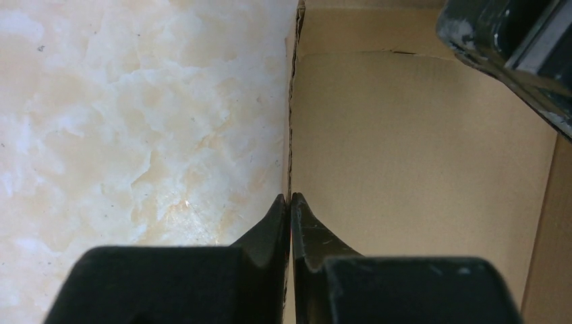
Give the depth of the point at <42, 302> relative to the camera.
(A) 412 millimetres
(B) 44 millimetres
(C) 196 millimetres
(D) 93 millimetres
C
how far away is the point at <397, 98> from the camera in this shot
(A) 91 millimetres
(B) 350 millimetres
(C) 178 millimetres
C
How far into the scene is the point at <34, 74>, counting from the camera?
(A) 44 millimetres
(B) 22 millimetres
(C) 169 millimetres
(D) 86 millimetres
C
